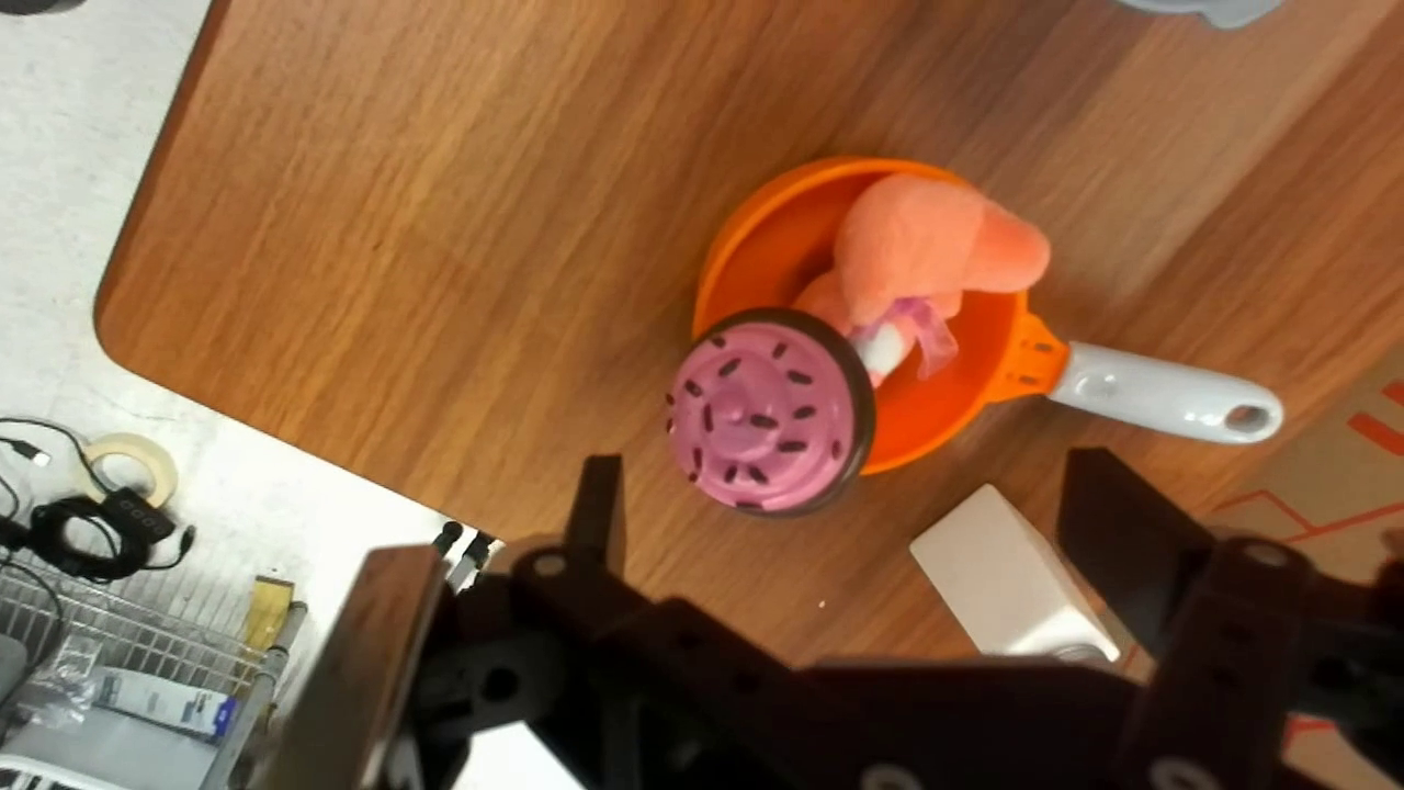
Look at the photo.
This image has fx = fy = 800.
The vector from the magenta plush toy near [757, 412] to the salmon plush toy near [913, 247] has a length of 5 cm.
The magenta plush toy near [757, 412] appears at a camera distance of 17 cm.
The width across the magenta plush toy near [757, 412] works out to 5 cm.
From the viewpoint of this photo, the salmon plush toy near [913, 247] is 18 cm away.
